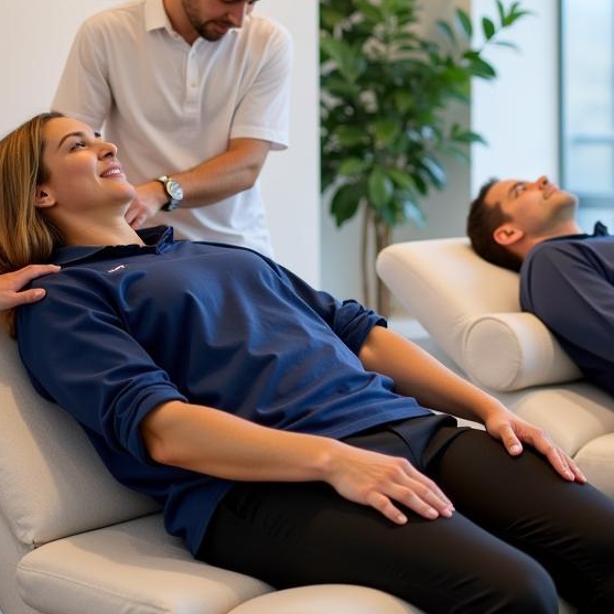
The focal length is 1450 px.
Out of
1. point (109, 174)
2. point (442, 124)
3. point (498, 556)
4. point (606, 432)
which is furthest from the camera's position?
point (442, 124)

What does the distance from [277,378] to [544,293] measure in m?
0.89

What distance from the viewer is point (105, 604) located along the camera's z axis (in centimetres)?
188

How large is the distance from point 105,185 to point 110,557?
59 cm

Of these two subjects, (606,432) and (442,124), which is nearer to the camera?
(606,432)

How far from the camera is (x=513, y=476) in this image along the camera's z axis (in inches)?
81.8

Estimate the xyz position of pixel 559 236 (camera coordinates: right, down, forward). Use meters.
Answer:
(0.53, -0.15, 3.01)

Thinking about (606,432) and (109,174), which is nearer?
(109,174)

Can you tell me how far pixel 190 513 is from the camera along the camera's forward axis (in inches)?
79.6

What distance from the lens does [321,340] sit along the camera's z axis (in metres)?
2.18

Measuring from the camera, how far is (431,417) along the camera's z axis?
2.16 m

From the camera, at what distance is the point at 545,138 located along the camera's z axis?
5.41m

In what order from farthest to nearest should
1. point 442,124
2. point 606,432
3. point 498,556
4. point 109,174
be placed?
point 442,124 → point 606,432 → point 109,174 → point 498,556

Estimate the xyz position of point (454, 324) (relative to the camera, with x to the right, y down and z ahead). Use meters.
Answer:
(0.29, 0.03, 2.81)

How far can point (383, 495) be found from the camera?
6.17 feet

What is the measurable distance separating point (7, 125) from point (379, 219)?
72.9 inches

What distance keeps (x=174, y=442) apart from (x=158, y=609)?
0.74ft

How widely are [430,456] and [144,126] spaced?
121cm

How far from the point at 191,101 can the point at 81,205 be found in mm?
831

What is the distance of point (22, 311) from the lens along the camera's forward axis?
2122mm

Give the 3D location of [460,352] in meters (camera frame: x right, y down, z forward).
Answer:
(0.29, 0.09, 2.79)

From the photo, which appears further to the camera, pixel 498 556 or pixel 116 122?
pixel 116 122

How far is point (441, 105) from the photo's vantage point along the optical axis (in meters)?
4.88
